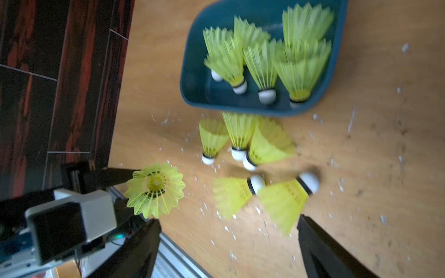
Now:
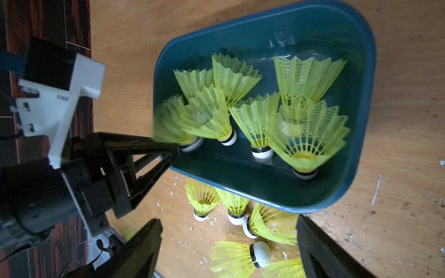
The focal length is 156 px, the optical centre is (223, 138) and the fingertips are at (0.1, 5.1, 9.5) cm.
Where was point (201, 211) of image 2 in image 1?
[209, 148]
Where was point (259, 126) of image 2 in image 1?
[266, 65]
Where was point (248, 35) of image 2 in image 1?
[264, 2]
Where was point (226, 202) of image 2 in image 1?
[231, 133]
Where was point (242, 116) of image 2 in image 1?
[254, 55]
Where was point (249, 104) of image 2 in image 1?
[260, 44]
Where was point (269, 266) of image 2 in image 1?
[263, 191]
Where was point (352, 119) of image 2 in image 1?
[332, 39]
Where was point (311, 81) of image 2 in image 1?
[307, 24]
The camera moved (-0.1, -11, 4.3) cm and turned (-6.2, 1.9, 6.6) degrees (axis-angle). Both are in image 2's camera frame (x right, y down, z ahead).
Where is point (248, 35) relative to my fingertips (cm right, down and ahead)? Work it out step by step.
In image 1: (264, 2)
Lens distortion: small, but non-square pixels can throw off triangulation
Depth by eye ≈ 16.7 cm
Right of the camera ≈ 2.7 cm
Down from the camera ≈ -10.2 cm
From the fingertips = (right, down, depth) − fingertips = (2.7, -10.2, 16.7) − (0.1, 5.1, 9.5) = (2.6, -15.3, 7.2) cm
If I closed now, would that point be between the fingertips? no
